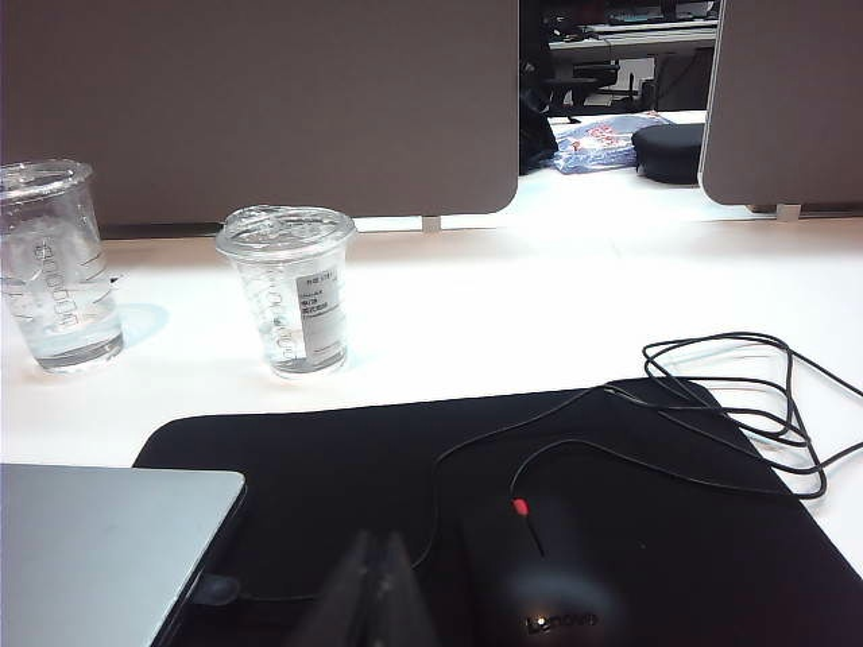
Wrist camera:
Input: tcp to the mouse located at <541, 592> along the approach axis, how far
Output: For the fingertips to be even with the mouse located at <541, 592>, the arm must advance 88 millimeters.
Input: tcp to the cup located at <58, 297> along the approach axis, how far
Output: For the fingertips to be even with the cup located at <58, 297>, the arm must advance 323 millimeters.
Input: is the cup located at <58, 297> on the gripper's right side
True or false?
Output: false
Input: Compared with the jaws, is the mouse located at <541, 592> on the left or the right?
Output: The mouse located at <541, 592> is positioned to the gripper's right.
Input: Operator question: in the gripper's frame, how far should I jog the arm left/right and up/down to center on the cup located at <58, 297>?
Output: Aligning the claw with the cup located at <58, 297> in the gripper frame takes 274 millimeters to the left and 137 millimeters down.
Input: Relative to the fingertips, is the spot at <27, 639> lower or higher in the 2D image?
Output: The spot at <27, 639> is lower in the 2D image.
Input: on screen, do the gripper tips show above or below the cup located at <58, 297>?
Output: In the image, the gripper tips are below the cup located at <58, 297>.
